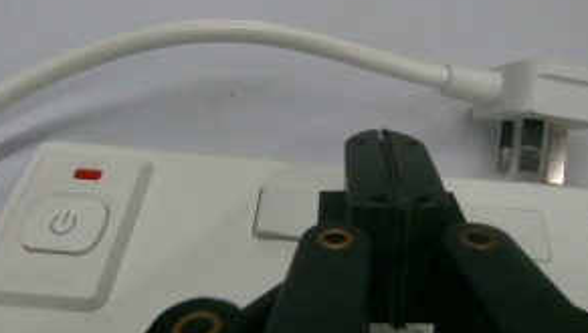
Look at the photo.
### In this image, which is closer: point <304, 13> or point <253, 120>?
point <253, 120>

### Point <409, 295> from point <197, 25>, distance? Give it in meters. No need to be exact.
approx. 0.10 m

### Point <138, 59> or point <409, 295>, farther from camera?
point <138, 59>

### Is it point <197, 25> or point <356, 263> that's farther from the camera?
point <197, 25>

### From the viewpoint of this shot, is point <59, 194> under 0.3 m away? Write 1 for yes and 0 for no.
1

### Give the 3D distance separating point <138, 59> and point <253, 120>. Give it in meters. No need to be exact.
approx. 0.05 m

